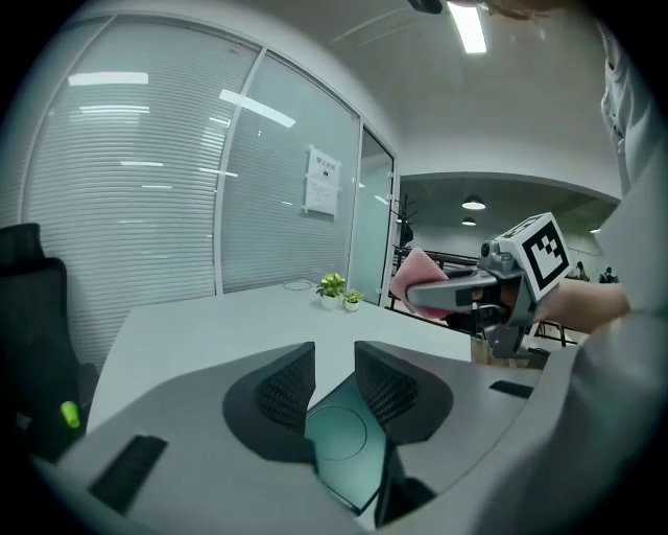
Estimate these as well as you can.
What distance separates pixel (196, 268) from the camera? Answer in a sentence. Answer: Judging by eye, pixel (196, 268) is 0.59 metres from the camera.
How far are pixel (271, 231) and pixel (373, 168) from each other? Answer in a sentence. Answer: The distance of pixel (271, 231) from pixel (373, 168) is about 1.42 metres.
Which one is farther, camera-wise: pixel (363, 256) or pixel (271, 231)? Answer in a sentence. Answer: Comparing pixel (271, 231) and pixel (363, 256), the more distant object is pixel (363, 256).
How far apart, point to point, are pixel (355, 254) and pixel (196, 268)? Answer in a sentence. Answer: The distance from pixel (355, 254) to pixel (196, 268) is 1.35 metres.
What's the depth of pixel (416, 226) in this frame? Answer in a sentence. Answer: In this image, the depth of pixel (416, 226) is roughly 3.40 metres.
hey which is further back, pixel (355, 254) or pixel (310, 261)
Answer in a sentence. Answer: Between pixel (355, 254) and pixel (310, 261), the one lying at greater depth is pixel (355, 254).
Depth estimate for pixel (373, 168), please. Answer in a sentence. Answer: The estimated depth of pixel (373, 168) from the camera is 1.59 metres.
